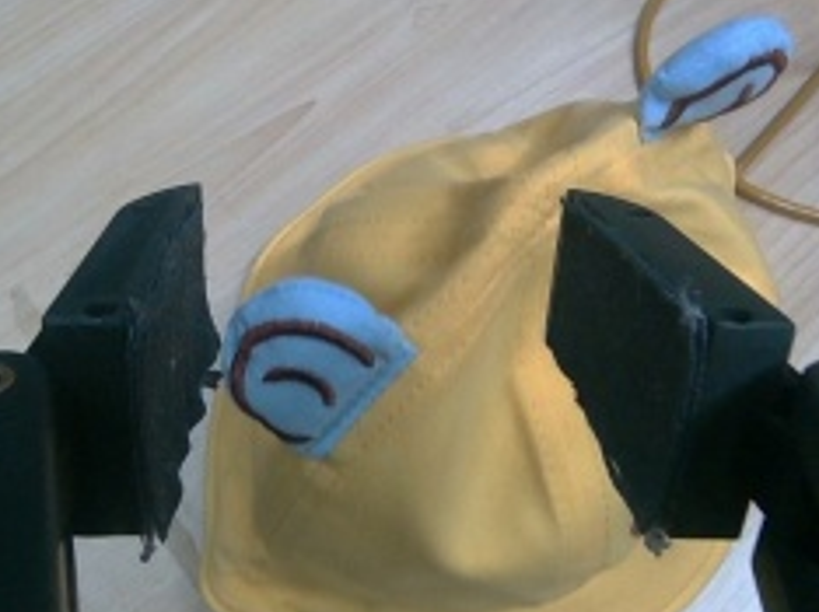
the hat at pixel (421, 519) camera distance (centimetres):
17.7
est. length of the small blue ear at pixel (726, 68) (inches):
1.5
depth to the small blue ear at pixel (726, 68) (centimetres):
17.1
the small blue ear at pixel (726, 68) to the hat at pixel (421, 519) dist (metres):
0.125
